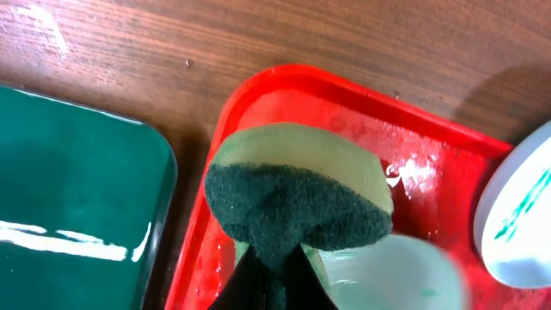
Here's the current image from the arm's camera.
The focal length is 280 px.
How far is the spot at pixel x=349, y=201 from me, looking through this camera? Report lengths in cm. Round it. Approximately 8 centimeters.
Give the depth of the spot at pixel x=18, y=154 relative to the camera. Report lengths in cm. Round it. Approximately 16 centimeters.
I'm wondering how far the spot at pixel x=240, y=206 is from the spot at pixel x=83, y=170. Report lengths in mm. Approximately 140 millimeters.
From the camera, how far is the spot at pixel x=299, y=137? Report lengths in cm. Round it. Approximately 8 centimeters.
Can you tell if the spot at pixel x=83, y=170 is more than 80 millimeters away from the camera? Yes.
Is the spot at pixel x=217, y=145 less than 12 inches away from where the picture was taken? Yes.
